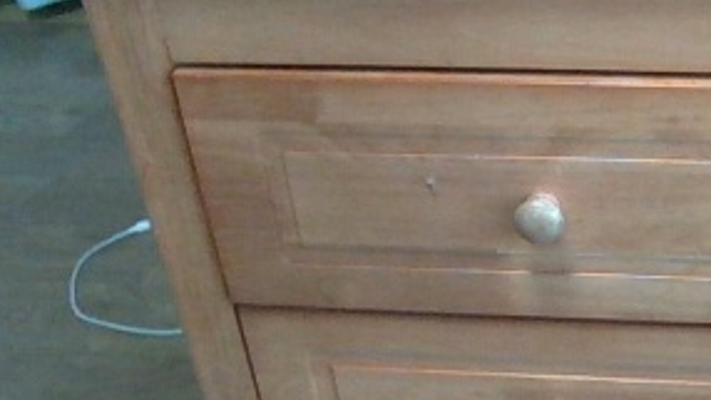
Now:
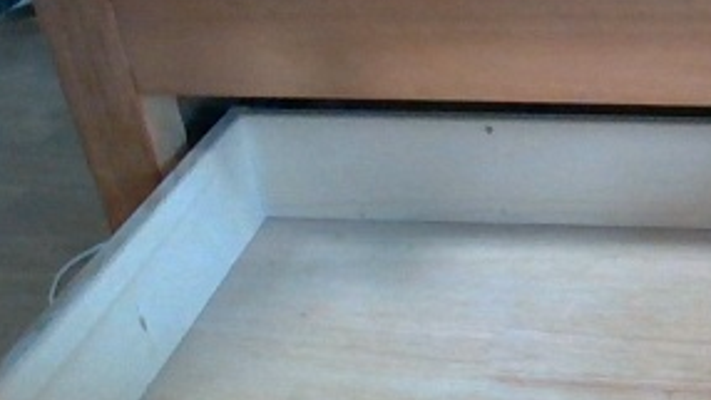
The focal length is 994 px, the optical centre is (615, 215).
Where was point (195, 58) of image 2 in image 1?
[226, 27]
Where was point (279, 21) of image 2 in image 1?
out of view
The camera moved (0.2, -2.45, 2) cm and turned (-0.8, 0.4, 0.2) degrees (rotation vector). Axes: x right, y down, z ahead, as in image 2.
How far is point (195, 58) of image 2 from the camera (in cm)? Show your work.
Match in image 1: (226, 27)
Lens distortion: small
Without the rotation = (226, 27) rotated by (0.8, -0.4, -0.2) degrees = (216, 13)
Parallax in y = 13 − 58 = -45 px
Pixels from centre = 13 − 215 = -202 px
Depth = (focal length × move down − pixels from centre × move ahead) ÷ parallax = (994 × (-2.45) − (-202) × 2) ÷ (-45) = (-2435.3 − (-404)) ÷ (-45) = -2031.3 ÷ (-45) = 45.1 cm
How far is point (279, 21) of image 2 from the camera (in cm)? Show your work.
Match in image 1: out of view, so can't triangulate
Depth ≈ 44.2 cm
